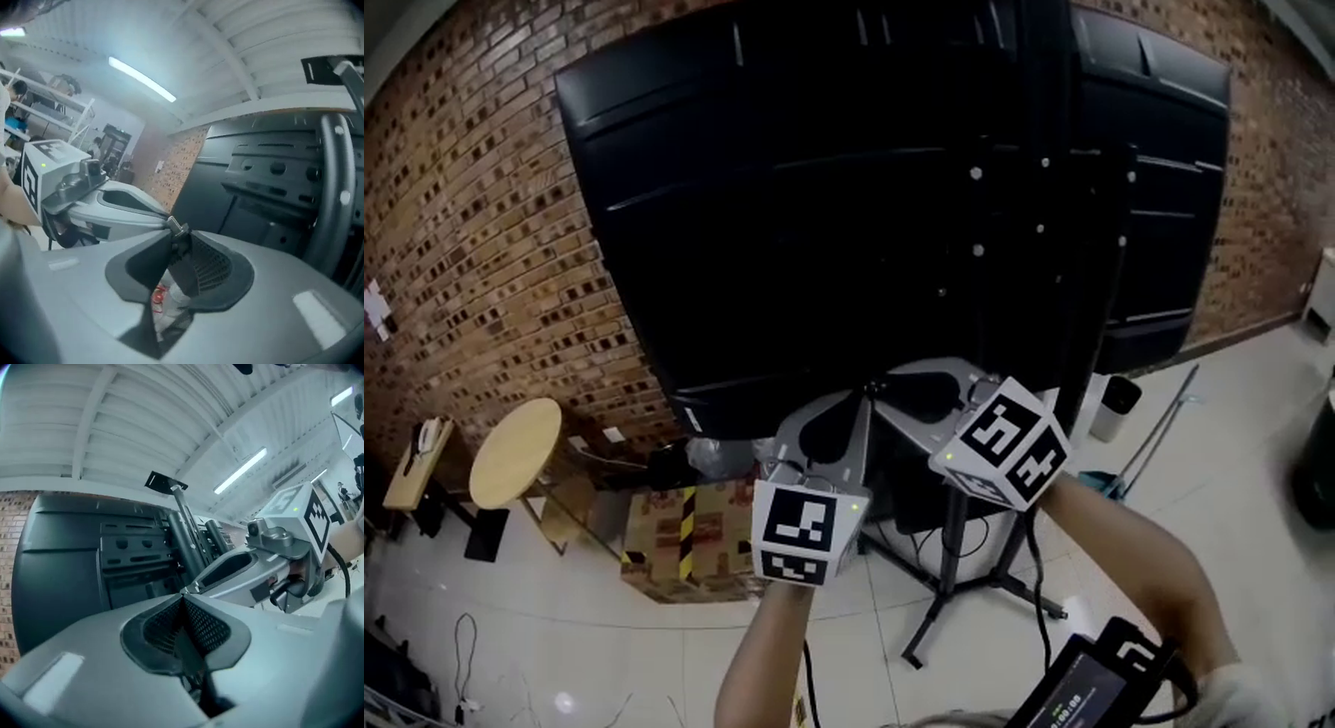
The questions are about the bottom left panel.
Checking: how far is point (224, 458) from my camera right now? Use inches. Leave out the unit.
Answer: 59.6
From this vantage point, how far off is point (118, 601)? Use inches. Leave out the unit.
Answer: 8.3
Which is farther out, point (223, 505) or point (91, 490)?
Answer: point (223, 505)
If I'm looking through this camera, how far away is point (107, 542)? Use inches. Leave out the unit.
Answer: 8.1
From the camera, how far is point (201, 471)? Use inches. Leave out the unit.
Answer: 66.0
